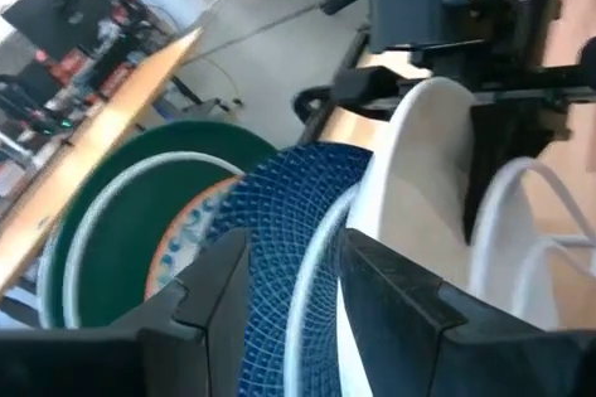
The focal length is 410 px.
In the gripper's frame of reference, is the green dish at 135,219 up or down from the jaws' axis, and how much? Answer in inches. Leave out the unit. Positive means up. -2.9
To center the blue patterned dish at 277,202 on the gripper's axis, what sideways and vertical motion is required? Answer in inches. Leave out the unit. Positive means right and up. [0.1, -2.0]
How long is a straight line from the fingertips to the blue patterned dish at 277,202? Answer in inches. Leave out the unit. 5.9
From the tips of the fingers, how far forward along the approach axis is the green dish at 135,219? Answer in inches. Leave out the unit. 6.4
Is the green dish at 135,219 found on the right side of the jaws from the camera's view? no
